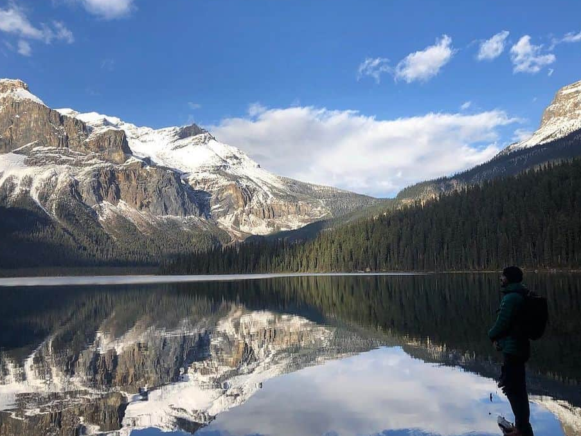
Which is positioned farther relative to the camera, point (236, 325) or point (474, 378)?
point (236, 325)

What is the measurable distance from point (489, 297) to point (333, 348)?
26.9 metres

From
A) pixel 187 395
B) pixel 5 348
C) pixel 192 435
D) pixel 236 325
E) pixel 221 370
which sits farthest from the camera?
pixel 236 325

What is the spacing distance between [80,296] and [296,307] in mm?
42660

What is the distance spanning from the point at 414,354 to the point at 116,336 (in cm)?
1941

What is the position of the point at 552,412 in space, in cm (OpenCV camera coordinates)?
(708, 527, 1351)

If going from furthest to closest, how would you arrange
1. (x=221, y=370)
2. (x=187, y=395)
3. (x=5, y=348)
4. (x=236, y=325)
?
1. (x=236, y=325)
2. (x=5, y=348)
3. (x=221, y=370)
4. (x=187, y=395)

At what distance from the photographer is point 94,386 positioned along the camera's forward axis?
18.9 m

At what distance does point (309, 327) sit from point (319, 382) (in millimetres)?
15457

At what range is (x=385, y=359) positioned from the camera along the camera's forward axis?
2246cm

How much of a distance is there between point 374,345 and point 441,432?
44.3 feet

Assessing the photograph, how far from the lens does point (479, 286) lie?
65.6 m

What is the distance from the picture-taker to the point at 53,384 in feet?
63.8

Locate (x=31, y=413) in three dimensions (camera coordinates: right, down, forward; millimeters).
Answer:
(-8098, 6137, 15552)

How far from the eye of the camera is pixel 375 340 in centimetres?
2777

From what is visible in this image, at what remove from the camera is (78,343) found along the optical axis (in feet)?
97.8

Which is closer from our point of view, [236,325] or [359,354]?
[359,354]

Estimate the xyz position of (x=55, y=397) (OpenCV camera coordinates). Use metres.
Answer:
(-8.30, 6.34, 17.57)

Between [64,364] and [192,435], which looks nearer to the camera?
[192,435]

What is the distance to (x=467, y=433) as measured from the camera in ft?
41.1

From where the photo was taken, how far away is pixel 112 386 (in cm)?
1889

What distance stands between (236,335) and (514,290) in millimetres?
23329

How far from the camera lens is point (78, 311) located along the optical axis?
166 ft
